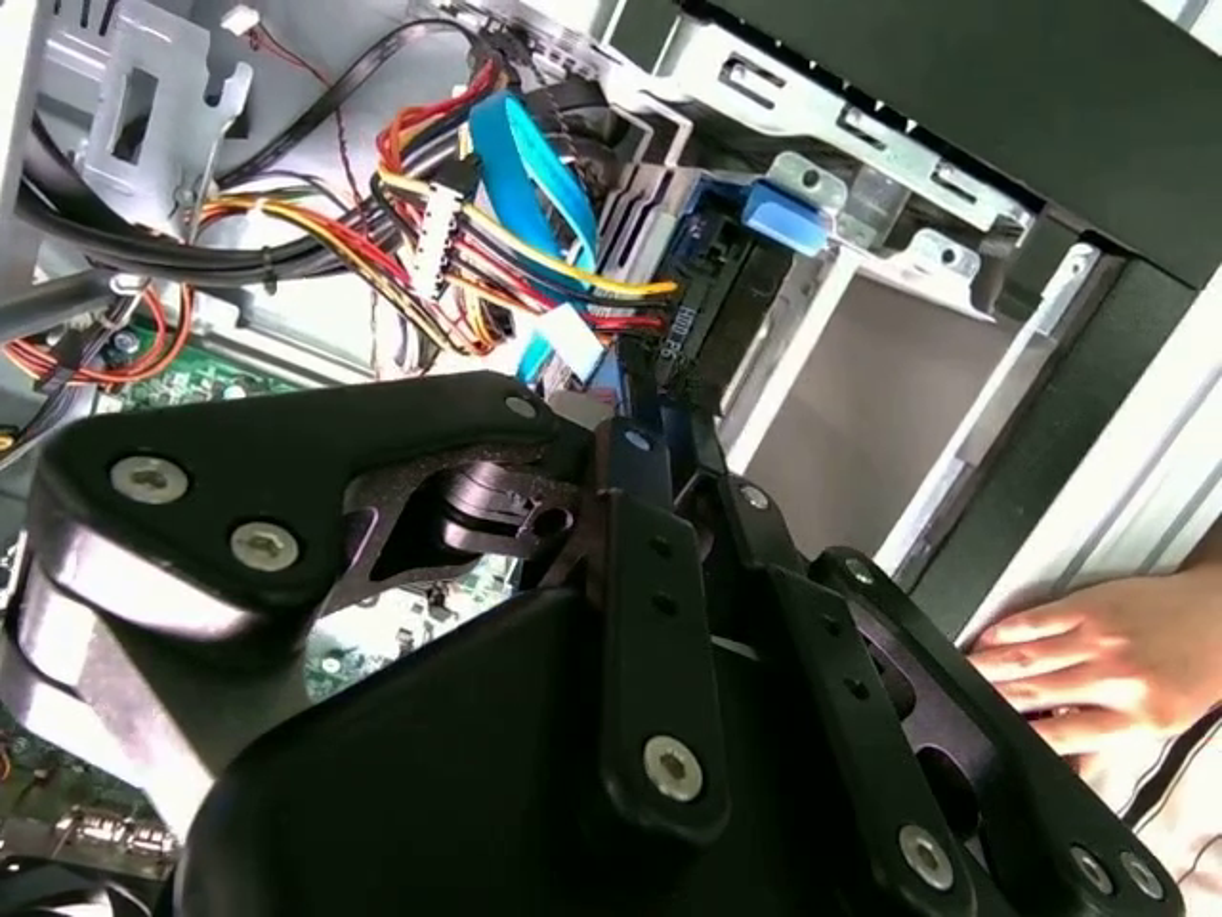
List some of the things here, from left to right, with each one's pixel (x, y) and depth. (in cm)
1. green circuit board: [42, 780]; 34.6 cm
2. black cable: [46, 304]; 23.0 cm
3. black cable: [60, 407]; 28.7 cm
4. silver metal bracket: [142, 69]; 22.1 cm
5. green circuit board: [197, 375]; 29.8 cm
6. black cable: [375, 56]; 27.2 cm
7. silver metal bracket: [705, 63]; 13.6 cm
8. blue plastic latch: [768, 211]; 15.3 cm
9. silver metal bracket: [795, 174]; 15.4 cm

